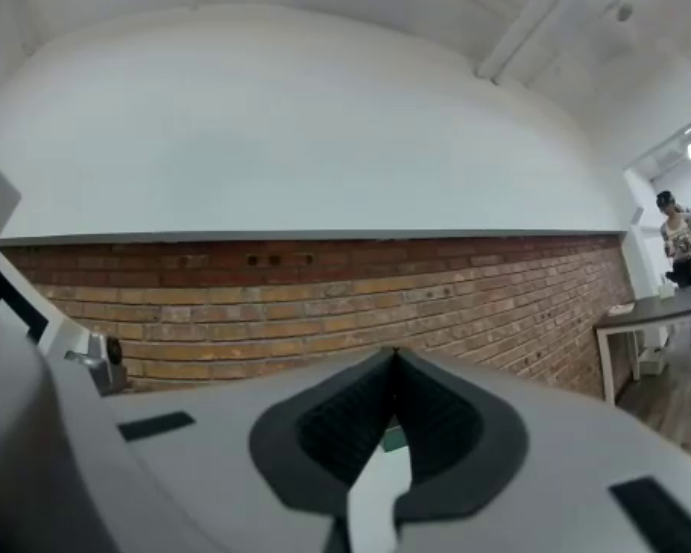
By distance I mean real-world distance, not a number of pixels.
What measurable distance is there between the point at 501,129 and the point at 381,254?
3.983 ft

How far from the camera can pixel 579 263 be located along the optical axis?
3.756 feet

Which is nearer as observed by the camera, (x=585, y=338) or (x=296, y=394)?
(x=296, y=394)

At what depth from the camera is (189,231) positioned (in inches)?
25.69

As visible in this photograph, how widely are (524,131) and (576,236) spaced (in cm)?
93.4

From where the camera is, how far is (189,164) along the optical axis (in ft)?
2.252

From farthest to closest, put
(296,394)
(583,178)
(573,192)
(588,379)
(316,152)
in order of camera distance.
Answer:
(583,178) → (573,192) → (588,379) → (316,152) → (296,394)

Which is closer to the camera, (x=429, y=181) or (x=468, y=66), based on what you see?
(x=429, y=181)

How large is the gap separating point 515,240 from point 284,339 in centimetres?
123.6

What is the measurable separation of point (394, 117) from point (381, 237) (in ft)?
1.980

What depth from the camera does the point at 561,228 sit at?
3.165 ft

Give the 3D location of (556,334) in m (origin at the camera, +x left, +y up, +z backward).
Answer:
(-1.171, -0.396, -0.975)

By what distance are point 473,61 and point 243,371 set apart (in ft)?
8.628

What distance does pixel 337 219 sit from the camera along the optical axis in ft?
2.416

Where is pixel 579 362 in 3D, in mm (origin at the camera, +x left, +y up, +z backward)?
(-1408, -627, -970)

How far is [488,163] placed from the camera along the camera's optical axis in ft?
3.104

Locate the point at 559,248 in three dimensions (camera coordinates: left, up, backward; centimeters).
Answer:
(-142.6, 13.7, -112.2)

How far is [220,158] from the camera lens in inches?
27.98

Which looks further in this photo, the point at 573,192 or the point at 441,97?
the point at 573,192

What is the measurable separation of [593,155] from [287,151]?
3218 millimetres

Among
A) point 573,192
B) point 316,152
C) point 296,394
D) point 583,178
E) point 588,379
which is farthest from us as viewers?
point 583,178

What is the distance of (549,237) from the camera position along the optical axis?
1.116 meters

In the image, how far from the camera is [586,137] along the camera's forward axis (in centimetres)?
144.9
